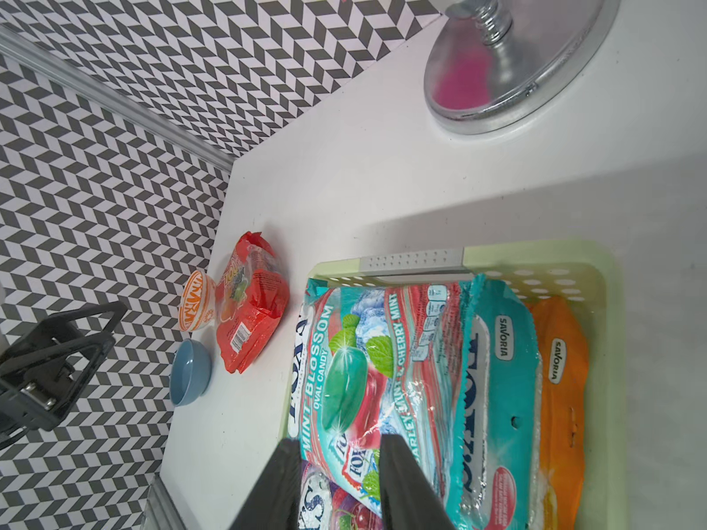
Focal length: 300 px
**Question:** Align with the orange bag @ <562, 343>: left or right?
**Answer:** right

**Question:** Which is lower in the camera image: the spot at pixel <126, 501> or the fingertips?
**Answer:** the spot at pixel <126, 501>

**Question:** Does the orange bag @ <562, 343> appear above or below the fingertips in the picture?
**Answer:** above

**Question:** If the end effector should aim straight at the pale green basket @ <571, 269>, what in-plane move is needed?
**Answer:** right: 4.5 inches, then up: 1.1 inches

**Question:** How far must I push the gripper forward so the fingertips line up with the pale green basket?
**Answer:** 2.6 inches

